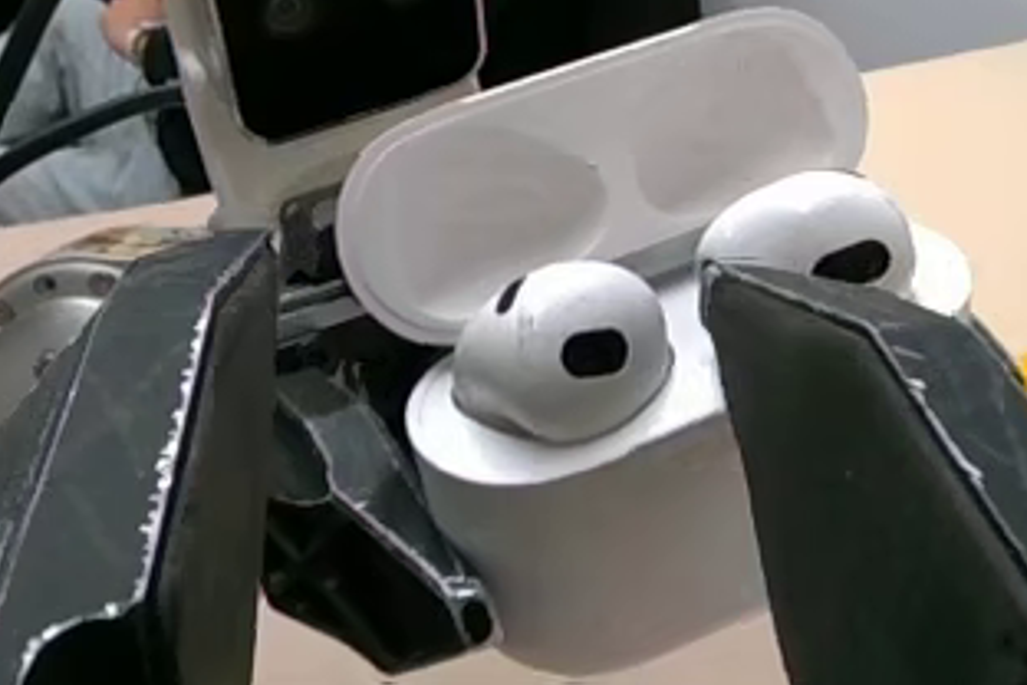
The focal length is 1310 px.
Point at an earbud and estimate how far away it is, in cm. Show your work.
Pixel: (567, 354)
Opposite edges: (456, 378), (665, 330)
Apparent size = √((665 - 456)² + (378 - 330)²) = 214 px
Physical size ≈ 2.4 cm
Depth = focal length · physical size / apparent size = 1310 · 2.4 / 214 = 14.7 cm
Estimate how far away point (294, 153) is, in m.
0.194
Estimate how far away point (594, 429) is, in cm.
13.8
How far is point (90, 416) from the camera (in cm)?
6.8
